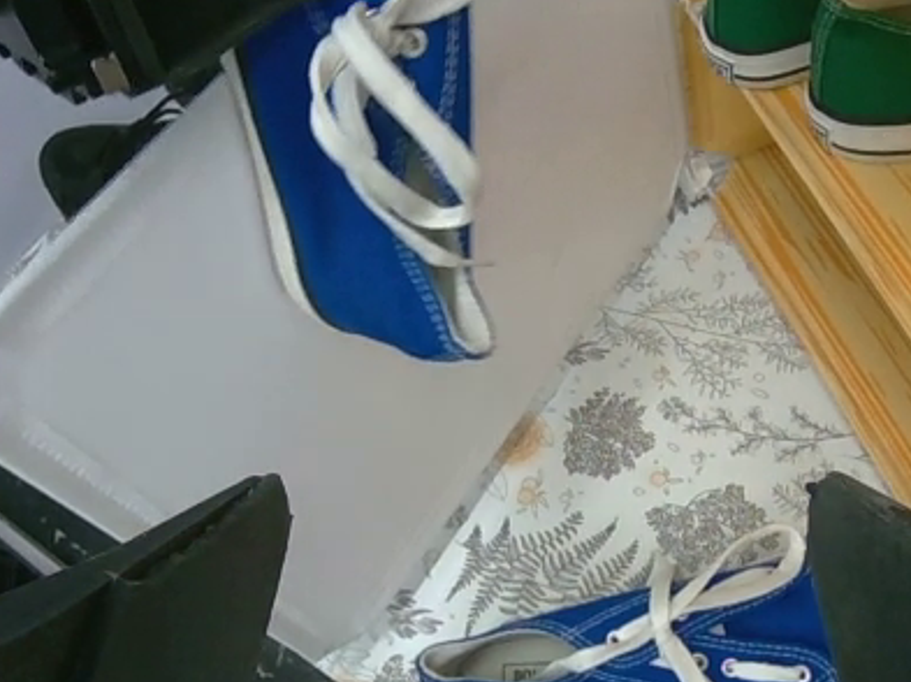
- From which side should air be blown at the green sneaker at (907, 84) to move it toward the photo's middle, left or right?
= right
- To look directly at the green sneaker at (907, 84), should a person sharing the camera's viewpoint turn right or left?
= right
